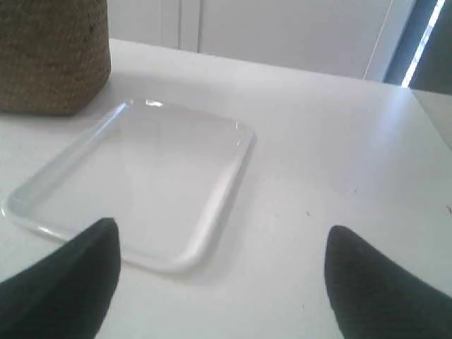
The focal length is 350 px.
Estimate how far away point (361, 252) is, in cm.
9.7
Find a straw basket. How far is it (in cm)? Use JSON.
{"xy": [49, 57], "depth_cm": 41.1}
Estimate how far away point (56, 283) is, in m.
0.076
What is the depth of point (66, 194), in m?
0.353
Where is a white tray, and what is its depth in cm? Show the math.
Location: (142, 170)
Edge pixels: (60, 151), (231, 208)
Span in pixels = sqrt((231 - 60)^2 + (208 - 151)^2) = 180 px
Actual span ≈ 21.1 cm
Depth = focal length * actual span / span in pixels = 350 * 21.1 / 180 = 41.0 cm
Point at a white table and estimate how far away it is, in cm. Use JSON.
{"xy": [339, 141], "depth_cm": 48.8}
